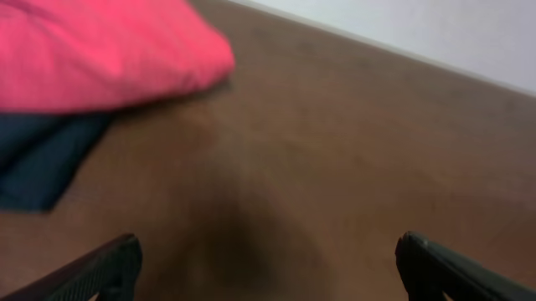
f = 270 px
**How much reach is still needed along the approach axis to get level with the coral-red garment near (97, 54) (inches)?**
5.6 inches from the fingertips.

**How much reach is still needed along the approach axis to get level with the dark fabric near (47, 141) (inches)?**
4.5 inches from the fingertips.

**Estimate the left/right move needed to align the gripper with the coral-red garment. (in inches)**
About 5.1 inches left, I think.

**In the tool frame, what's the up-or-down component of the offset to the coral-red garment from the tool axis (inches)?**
Looks like 1.9 inches up.

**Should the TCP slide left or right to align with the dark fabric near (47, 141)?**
It's left for the dark fabric near (47, 141).

